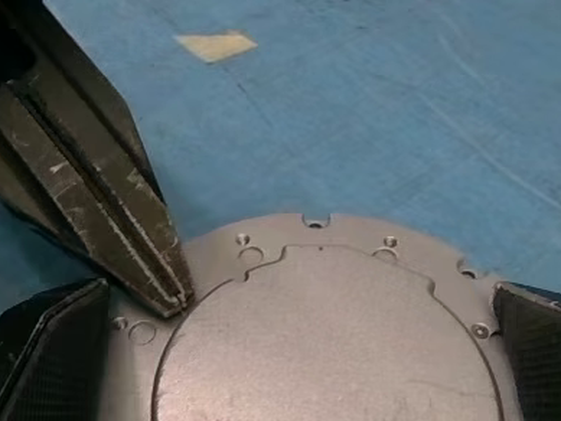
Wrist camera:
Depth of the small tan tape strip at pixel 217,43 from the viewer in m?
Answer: Roughly 0.245 m from the viewpoint.
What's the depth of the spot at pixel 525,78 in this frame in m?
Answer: Looks like 0.227 m.
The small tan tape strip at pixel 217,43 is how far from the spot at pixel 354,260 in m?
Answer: I'd say 0.168 m.
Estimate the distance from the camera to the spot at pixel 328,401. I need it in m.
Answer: 0.084 m or so.
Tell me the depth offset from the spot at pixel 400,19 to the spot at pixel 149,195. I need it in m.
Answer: My estimate is -0.154 m.
